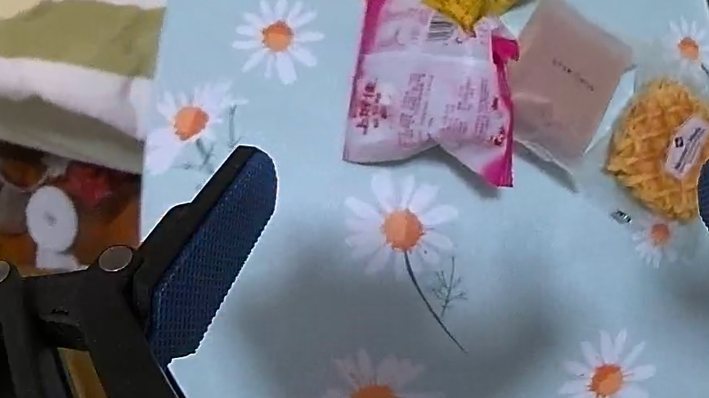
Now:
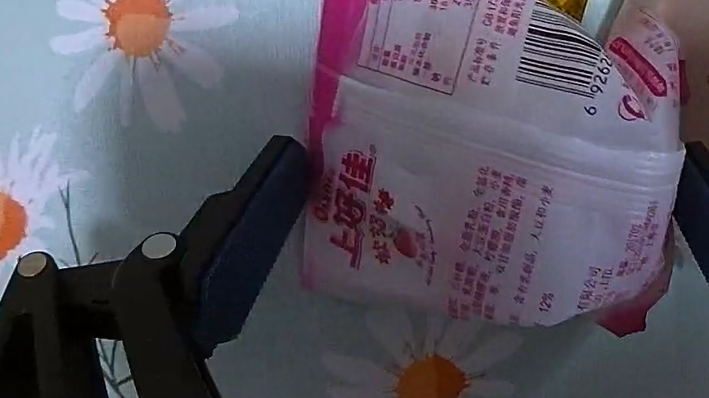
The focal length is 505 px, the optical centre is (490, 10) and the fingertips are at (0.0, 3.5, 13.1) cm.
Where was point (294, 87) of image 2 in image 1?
[348, 65]
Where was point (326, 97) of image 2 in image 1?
[361, 64]
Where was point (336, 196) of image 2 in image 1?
[360, 103]
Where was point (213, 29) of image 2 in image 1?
[312, 41]
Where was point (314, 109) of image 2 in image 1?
[356, 72]
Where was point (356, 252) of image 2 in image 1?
[366, 127]
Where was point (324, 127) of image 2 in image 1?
[358, 77]
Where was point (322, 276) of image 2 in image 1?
[352, 146]
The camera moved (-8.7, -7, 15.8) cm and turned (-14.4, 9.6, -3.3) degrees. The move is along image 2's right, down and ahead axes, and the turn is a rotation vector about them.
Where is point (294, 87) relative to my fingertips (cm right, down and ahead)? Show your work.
Match in image 1: (348, 65)
Lens distortion: small
Without the rotation = (348, 65) rotated by (14.4, -9.6, 3.3) degrees = (250, -75)
Parallax in y = -75 − 87 = -162 px
Pixels from centre = -75 − 10 = -85 px
Depth = (focal length × move down − pixels from centre × move ahead) / parallax = (505 × (-7) − (-85) × 15.8) / (-162) = (-3535 − (-1343)) / (-162) = -2192 / (-162) = 13.5 cm
Right of the camera ≈ -5.6 cm
Down from the camera ≈ 2.2 cm
Offset = (right, down, depth) − fingertips = (-5.6, 2.2, 13.5) − (0.0, 3.5, 13.1) = (-5.6, -1.3, 0.4) cm
Between the fingers? no
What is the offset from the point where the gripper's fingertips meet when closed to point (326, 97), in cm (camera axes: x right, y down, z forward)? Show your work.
Match in image 1: (361, 64)
Lens distortion: small
Without the rotation = (361, 64) rotated by (14.4, -9.6, 3.3) degrees = (265, -75)
Parallax in y = -75 − 97 = -172 px
Pixels from centre = -75 − 10 = -85 px
Depth = (focal length × move down − pixels from centre × move ahead) / parallax = (505 × (-7) − (-85) × 15.8) / (-172) = (-3535 − (-1343)) / (-172) = -2192 / (-172) = 12.7 cm
Right of the camera ≈ -4.4 cm
Down from the camera ≈ 2.3 cm
Offset = (right, down, depth) − fingertips = (-4.4, 2.3, 12.7) − (0.0, 3.5, 13.1) = (-4.4, -1.2, -0.4) cm
Between the fingers? maybe
